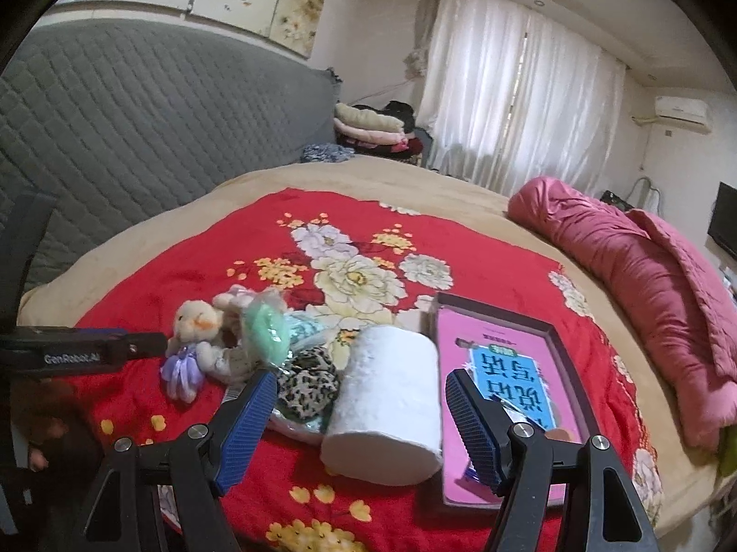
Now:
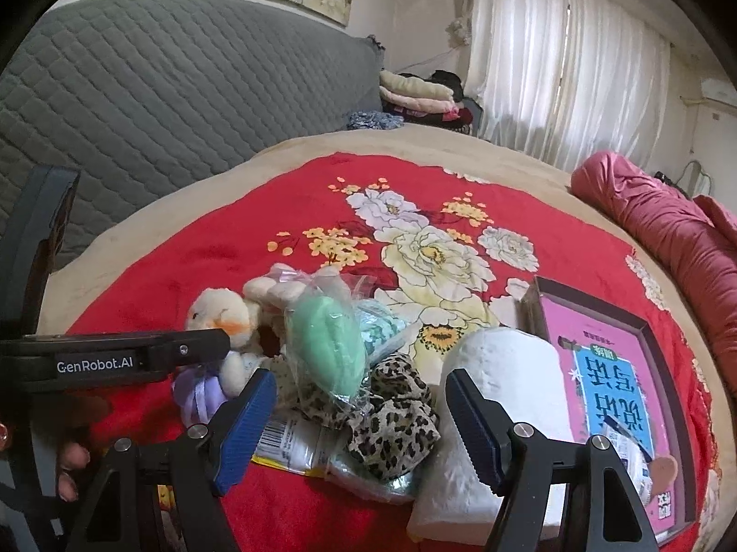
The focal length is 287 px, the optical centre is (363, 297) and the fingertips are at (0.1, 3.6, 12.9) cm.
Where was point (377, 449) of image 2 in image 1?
[296, 397]
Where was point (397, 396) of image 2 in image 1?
[311, 368]
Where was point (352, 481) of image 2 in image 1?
[283, 424]
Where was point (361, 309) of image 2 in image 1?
[292, 316]
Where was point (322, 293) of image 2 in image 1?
[265, 303]
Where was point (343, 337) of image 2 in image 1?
[277, 329]
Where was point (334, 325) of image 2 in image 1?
[270, 320]
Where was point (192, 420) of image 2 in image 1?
[176, 393]
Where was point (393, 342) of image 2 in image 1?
[314, 338]
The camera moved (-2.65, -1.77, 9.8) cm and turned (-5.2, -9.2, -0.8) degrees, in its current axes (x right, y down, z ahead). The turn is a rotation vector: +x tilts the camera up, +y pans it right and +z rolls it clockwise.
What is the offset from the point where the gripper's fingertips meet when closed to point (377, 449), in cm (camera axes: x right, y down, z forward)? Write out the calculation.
Match in image 1: (296, 397)
Lens distortion: too large to triangulate
Depth ≈ 13.0 cm
Right of the camera ≈ 0.7 cm
Down from the camera ≈ 7.7 cm
Offset = (right, down, depth) − fingertips = (0.7, 7.7, 13.0) − (0.1, 3.6, 12.9) = (0.6, 4.1, 0.1) cm
Would the fingertips close on that exact spot? no
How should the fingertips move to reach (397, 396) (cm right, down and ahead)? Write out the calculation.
Match in image 1: (311, 368)
Lens distortion: small
With the camera's turn undone = (311, 368) rotated by (5.2, 9.2, 0.8) degrees = (357, 340)
Parallax in y = 340 − 396 = -56 px
Pixels from centre = 340 − 297 = 43 px
Depth = (focal length × move down − pixels from centre × move ahead) / parallax = (287 × (-1.77) − 43 × 9.8) / (-56) = (-507.99 − 421.4) / (-56) = -929.39 / (-56) = 16.6 cm
Right of the camera ≈ 2.1 cm
Down from the camera ≈ 6.0 cm
Offset = (right, down, depth) − fingertips = (2.1, 6.0, 16.6) − (0.1, 3.6, 12.9) = (2.0, 2.4, 3.7) cm
Would the fingertips close on that exact spot? no
